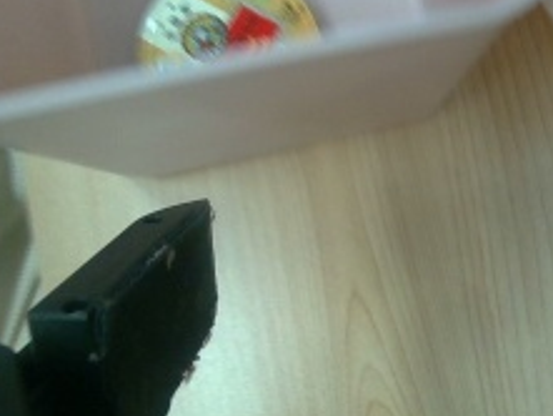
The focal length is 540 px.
From the viewpoint of this photo, point (268, 221) is 0.236 metres away.
The vector from point (421, 194) to point (424, 329) has a length of 0.058 metres.
The z-distance from the camera to point (424, 329) is 0.224 metres.
In this image, the depth of point (501, 304) is roughly 0.220 metres.
From where the picture was taken, point (409, 226) is about 0.227 metres away.
The camera sees point (78, 219) at a depth of 0.248 metres.
